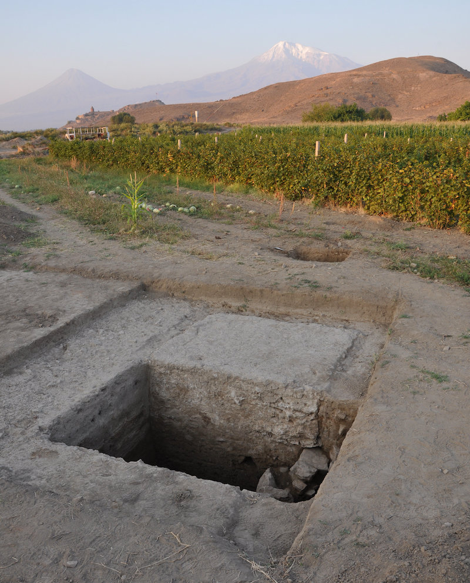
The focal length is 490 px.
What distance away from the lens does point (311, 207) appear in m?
10.2

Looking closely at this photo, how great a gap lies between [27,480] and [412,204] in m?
7.65

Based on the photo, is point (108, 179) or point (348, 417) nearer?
point (348, 417)

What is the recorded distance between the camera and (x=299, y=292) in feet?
17.5

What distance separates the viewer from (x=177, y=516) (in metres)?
2.53

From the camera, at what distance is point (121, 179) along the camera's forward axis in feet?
45.2

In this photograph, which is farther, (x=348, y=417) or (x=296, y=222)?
(x=296, y=222)

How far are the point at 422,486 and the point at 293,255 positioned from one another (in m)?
4.79

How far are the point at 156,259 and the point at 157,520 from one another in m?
4.58

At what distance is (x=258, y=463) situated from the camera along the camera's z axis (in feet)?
13.6

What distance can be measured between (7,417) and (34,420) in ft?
0.65

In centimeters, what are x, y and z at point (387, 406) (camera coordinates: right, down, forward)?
(102, 77, 328)

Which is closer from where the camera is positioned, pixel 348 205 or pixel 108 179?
pixel 348 205

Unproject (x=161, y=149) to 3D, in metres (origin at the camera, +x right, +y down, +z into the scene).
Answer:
(-2.30, -4.48, 15.39)

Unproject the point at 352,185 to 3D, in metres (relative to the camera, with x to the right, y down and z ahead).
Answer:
(2.31, -2.09, 9.59)

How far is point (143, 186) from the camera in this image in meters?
12.9

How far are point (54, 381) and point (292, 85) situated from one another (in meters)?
79.8

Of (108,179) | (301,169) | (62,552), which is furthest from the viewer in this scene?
(108,179)

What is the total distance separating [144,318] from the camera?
5.13 metres

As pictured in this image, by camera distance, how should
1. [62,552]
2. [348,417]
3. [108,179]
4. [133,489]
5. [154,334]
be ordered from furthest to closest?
[108,179] → [154,334] → [348,417] → [133,489] → [62,552]

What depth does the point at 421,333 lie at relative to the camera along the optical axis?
4.33 m

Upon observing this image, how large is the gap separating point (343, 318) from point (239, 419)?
5.59 ft

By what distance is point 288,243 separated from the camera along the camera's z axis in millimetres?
7449
